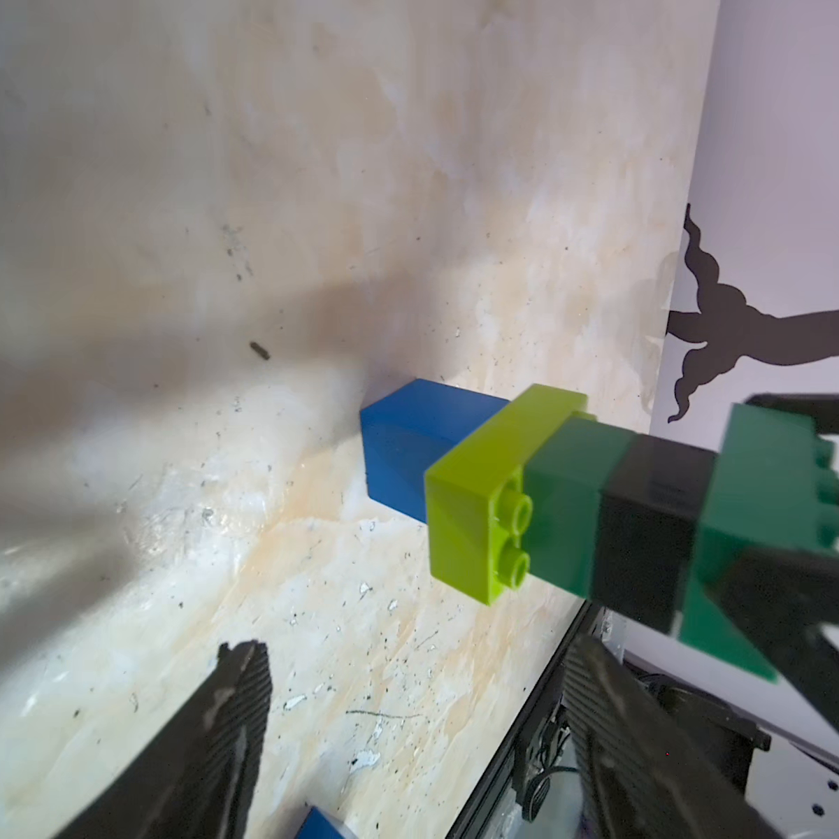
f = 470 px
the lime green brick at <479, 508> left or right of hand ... right
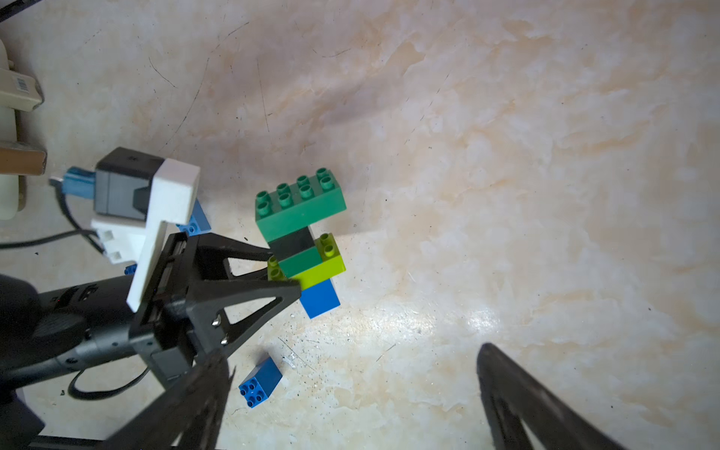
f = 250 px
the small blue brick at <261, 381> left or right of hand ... left
